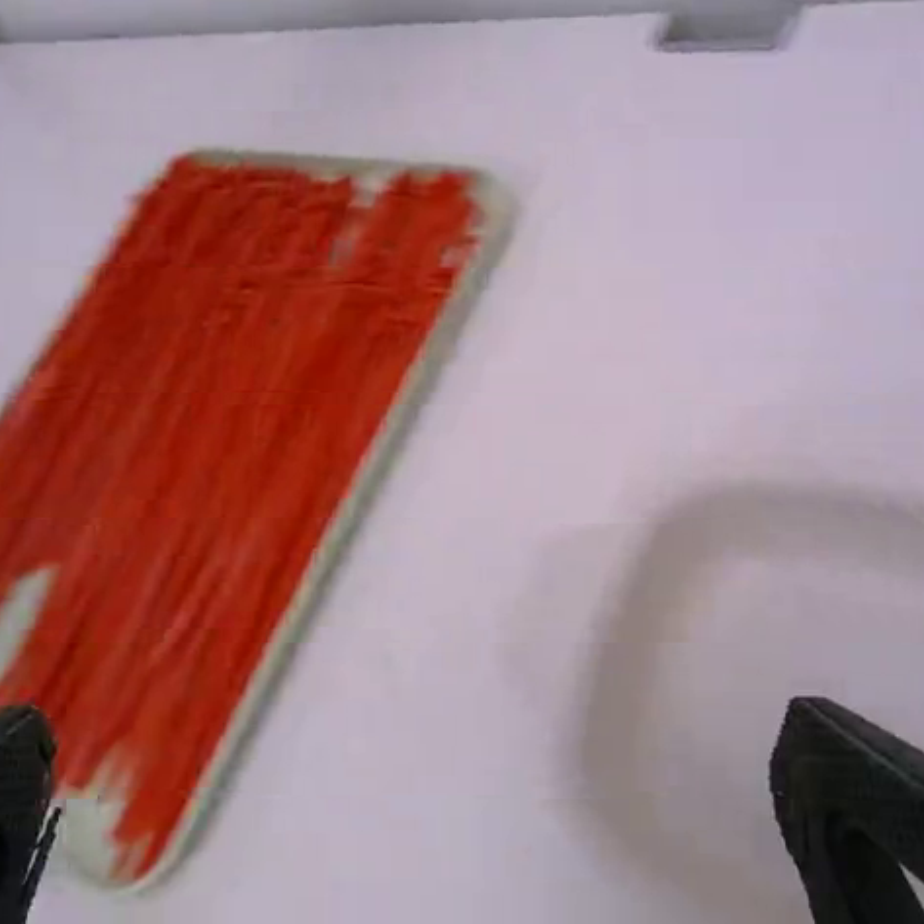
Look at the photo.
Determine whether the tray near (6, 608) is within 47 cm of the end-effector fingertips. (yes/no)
Yes.

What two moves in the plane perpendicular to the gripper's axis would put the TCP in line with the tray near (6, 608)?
Left: 21.4 cm and down: 16.9 cm.

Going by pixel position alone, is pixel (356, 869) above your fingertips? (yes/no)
No.

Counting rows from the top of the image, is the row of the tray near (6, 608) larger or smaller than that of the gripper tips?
Smaller.

